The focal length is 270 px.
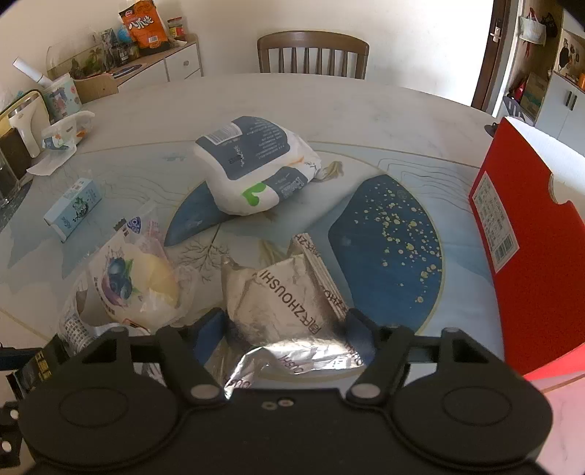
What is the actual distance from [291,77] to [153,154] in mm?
338

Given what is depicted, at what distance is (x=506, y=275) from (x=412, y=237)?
93 millimetres

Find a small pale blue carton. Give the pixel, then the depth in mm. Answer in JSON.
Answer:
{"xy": [71, 208], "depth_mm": 227}

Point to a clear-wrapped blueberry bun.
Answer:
(135, 281)

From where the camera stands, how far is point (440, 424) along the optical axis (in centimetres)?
4.1

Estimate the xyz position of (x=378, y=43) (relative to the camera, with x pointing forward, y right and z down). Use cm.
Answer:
(85.3, 38.8, -87.0)

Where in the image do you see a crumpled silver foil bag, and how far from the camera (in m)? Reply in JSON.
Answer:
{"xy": [288, 303], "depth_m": 0.134}

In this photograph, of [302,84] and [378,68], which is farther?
[378,68]

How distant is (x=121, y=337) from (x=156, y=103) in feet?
1.720

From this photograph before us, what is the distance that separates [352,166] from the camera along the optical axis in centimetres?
28.3

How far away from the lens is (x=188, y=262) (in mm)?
210

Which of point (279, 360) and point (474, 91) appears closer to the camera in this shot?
point (279, 360)

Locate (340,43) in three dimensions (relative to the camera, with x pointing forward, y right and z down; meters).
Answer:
(0.834, 0.211, -0.820)

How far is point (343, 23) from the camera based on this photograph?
81.0 centimetres

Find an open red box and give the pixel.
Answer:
(530, 234)

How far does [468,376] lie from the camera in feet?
0.177

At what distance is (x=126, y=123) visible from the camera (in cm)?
39.7

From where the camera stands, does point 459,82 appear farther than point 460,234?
Yes

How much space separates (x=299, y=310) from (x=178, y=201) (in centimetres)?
18.4

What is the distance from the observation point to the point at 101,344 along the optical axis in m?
0.070

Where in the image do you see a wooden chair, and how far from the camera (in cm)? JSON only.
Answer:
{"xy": [312, 40], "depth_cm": 85.0}

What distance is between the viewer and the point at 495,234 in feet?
0.633
